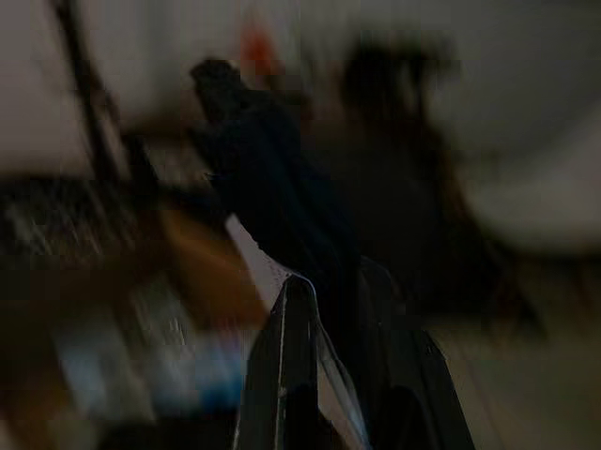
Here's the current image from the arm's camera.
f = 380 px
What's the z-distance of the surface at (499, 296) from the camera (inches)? ~34.4 in
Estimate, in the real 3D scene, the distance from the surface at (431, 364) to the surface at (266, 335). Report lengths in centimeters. ~3.3 cm
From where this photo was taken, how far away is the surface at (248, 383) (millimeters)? ~71 mm
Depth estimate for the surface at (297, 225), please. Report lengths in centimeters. ~9.1 cm
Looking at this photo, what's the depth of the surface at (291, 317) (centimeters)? ~8.3 cm
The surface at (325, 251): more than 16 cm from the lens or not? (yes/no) no
